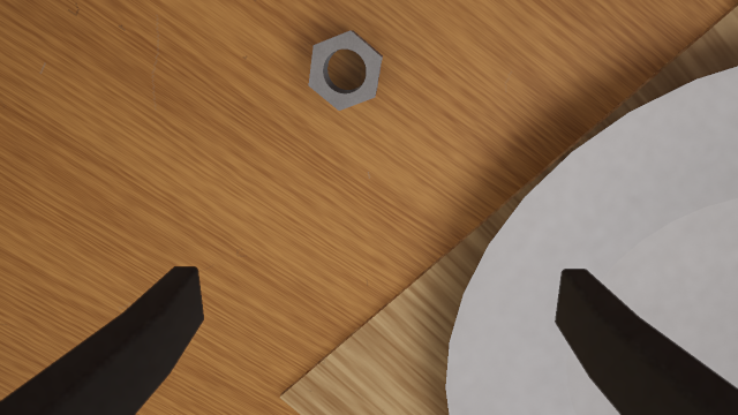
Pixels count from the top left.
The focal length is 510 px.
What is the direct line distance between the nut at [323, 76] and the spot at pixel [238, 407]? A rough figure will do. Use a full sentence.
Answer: As the crow flies, the nut at [323, 76] to the spot at pixel [238, 407] is 174 millimeters.
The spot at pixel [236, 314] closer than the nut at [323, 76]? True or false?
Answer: false
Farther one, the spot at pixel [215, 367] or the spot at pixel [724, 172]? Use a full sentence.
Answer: Of the spot at pixel [215, 367] and the spot at pixel [724, 172], the one with the larger depth is the spot at pixel [215, 367].
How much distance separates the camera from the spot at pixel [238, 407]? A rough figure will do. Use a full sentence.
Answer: Looking through the camera, the spot at pixel [238, 407] is about 261 millimeters away.
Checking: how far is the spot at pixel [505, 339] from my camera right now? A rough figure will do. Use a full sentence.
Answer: Along the camera's viewing axis, the spot at pixel [505, 339] is 222 millimeters out.
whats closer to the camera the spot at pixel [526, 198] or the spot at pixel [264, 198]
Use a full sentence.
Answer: In this photo, of the spot at pixel [526, 198] and the spot at pixel [264, 198], the one closer to the camera is the spot at pixel [526, 198].
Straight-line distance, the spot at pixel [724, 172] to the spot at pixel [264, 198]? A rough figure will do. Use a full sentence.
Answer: A string stretched from the spot at pixel [724, 172] to the spot at pixel [264, 198] would measure 186 millimeters.
